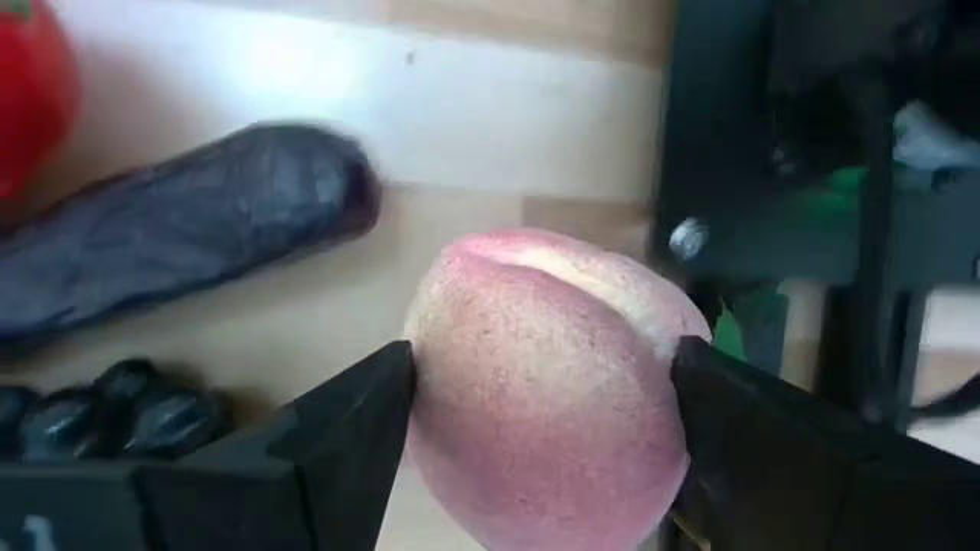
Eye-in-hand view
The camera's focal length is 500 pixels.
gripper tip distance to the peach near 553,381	0.015 m.
